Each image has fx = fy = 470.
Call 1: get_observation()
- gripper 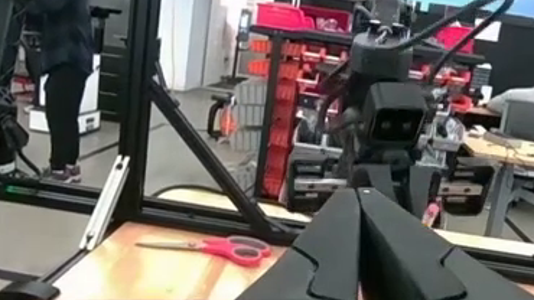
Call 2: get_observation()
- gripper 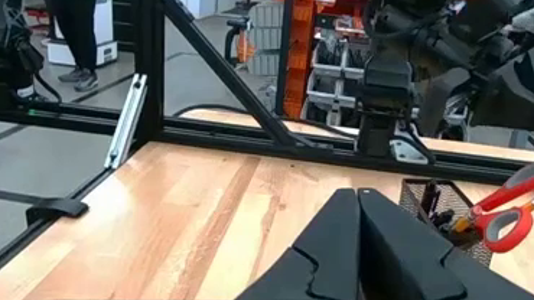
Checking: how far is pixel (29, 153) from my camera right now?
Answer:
102.6 in
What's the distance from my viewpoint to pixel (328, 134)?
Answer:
31.9 in
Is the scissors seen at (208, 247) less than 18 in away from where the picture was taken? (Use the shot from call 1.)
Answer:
no
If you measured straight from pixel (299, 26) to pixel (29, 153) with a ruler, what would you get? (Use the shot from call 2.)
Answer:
62.7 in
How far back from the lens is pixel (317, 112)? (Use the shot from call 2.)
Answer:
95.5 in
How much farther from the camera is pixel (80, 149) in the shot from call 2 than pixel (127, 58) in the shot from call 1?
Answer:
78.6 in
